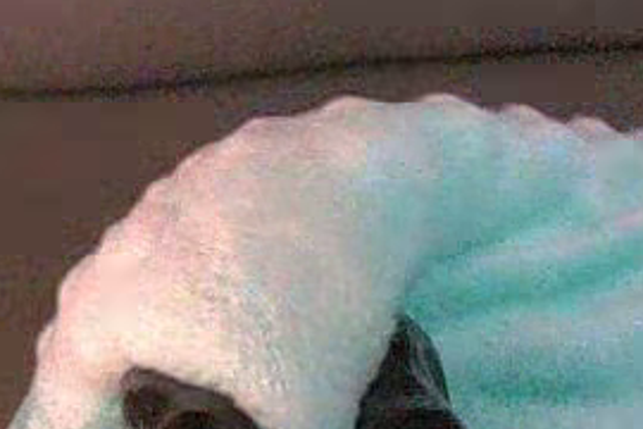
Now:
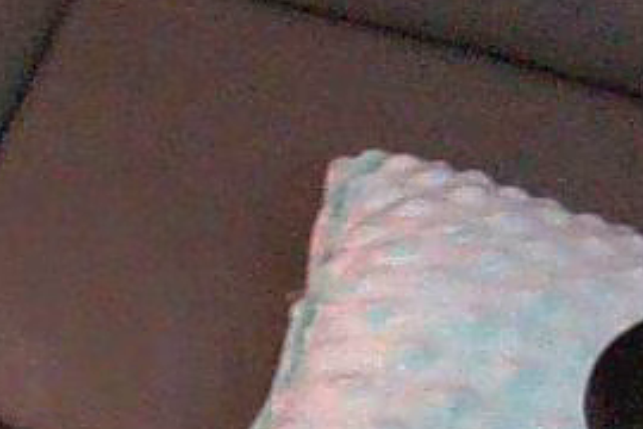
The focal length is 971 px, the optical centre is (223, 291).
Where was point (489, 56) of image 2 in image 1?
[354, 63]
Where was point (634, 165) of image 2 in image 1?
hidden
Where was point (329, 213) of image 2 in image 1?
hidden
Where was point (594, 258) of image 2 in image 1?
hidden
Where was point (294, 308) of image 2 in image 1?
hidden
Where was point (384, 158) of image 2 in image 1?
hidden
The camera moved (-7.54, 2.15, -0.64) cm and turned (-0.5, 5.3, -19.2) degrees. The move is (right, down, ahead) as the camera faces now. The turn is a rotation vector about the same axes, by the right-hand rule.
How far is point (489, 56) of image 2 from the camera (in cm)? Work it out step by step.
Same point in image 1: (354, 63)
Lens distortion: small
Corrected for the turn = (354, 63) rotated by (0.5, -5.3, 19.2) degrees = (333, 97)
Shift in x = 333 - 489 = -156 px
Pixels from centre = 333 - 223 = 110 px
Depth = (focal length · move right - pixels from centre · move ahead) / shift = (971 · (-7.54) - 110 · (-0.64)) / (-156) = (-7321.34 - (-70.4)) / (-156) = -7250.94 / (-156) = 46.5 cm
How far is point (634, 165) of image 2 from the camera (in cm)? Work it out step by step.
Same point in image 1: hidden, so can't triangulate
Depth by eye ≈ 42.9 cm
